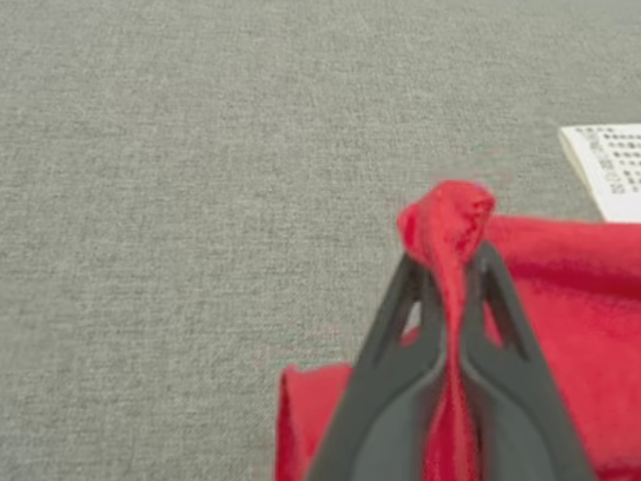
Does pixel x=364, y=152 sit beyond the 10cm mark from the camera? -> yep
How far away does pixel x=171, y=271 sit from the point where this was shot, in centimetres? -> 20.9cm
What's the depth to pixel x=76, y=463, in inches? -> 6.8in
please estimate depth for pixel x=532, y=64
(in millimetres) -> 289mm
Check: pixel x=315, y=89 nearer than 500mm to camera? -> yep
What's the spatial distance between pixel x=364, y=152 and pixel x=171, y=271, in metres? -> 0.081m
